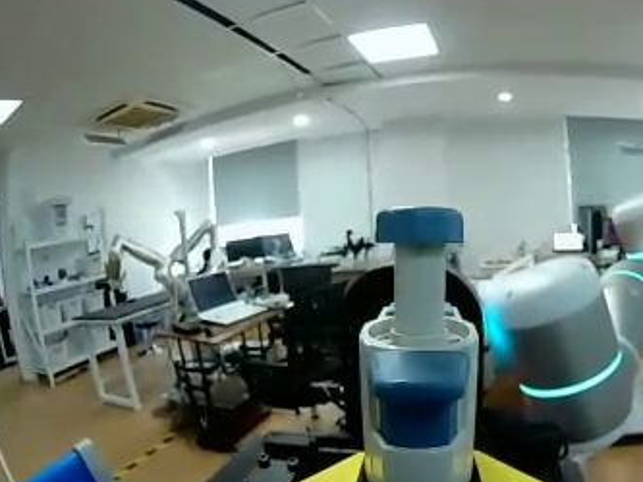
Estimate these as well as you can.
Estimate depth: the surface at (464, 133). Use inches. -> 195.6 inches
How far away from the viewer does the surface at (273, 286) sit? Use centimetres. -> 549.5 centimetres
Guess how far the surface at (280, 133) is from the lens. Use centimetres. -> 554.5 centimetres
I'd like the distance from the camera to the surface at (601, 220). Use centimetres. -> 420.7 centimetres
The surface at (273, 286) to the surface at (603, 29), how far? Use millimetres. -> 4755 millimetres
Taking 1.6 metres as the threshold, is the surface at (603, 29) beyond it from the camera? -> Yes
